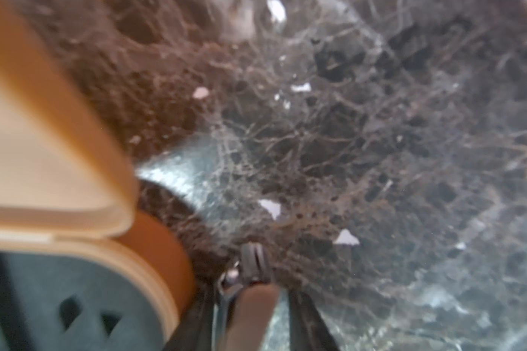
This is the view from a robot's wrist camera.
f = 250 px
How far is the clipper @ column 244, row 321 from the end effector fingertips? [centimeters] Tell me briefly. Looks like 1.4 centimeters.
